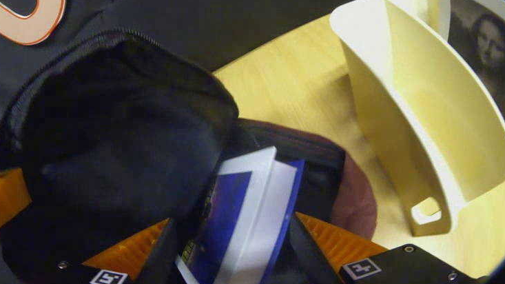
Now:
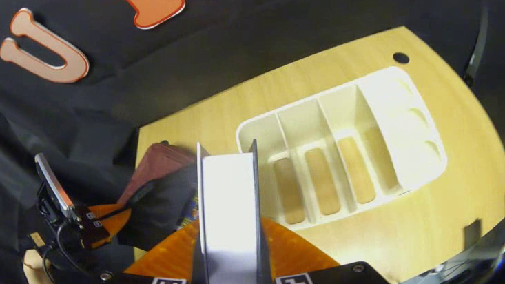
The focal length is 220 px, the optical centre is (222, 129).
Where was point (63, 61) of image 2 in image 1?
[36, 2]
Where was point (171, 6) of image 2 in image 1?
out of view
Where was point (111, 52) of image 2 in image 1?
out of view
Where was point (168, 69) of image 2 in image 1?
[179, 0]
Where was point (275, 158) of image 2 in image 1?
hidden
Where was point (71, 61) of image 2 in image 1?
out of view
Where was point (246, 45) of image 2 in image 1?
out of view
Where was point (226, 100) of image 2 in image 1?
[261, 54]
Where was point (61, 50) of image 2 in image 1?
out of view
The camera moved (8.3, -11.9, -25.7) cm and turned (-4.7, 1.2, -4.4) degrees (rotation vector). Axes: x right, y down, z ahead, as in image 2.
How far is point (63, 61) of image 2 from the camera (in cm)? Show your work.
Match in image 1: (36, 2)
Lens distortion: too large to triangulate
Depth by eye ~ 43.5 cm
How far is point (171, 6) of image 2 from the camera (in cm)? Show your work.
Match in image 1: out of view, so can't triangulate
Depth by eye ~ 37.6 cm
